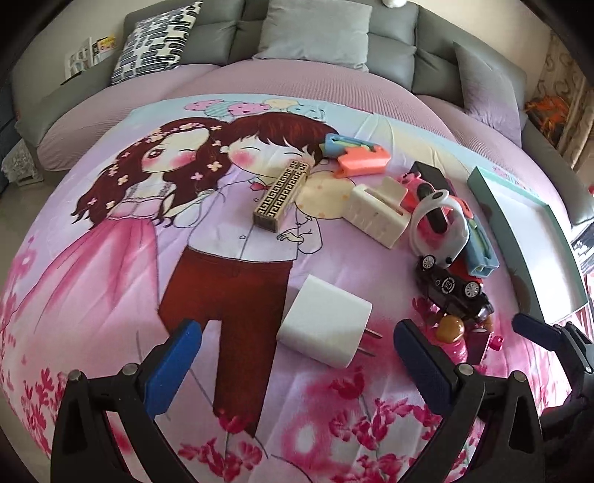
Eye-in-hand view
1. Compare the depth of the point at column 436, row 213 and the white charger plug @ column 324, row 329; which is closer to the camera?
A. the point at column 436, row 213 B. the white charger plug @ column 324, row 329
B
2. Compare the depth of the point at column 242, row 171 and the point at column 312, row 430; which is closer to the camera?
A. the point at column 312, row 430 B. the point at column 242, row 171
A
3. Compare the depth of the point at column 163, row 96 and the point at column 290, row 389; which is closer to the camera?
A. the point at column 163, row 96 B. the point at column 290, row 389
B
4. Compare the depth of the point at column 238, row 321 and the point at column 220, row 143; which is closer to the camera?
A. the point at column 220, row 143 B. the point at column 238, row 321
B
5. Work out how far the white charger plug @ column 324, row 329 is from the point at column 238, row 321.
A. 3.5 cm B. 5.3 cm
B
